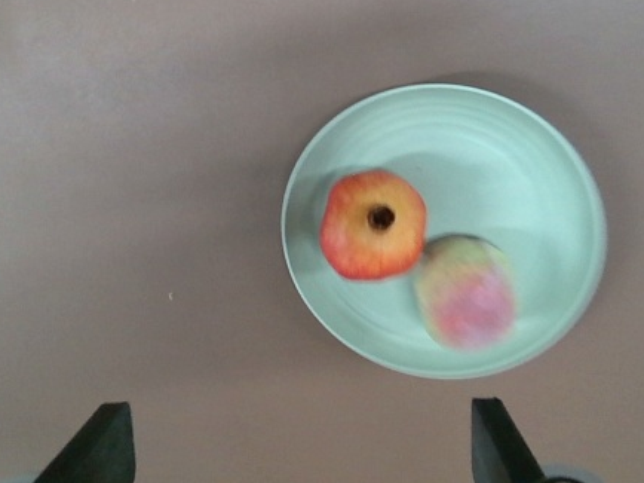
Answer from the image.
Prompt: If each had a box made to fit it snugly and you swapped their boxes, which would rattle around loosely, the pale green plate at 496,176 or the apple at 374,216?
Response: the apple

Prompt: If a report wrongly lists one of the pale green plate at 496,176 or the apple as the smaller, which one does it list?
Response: the pale green plate

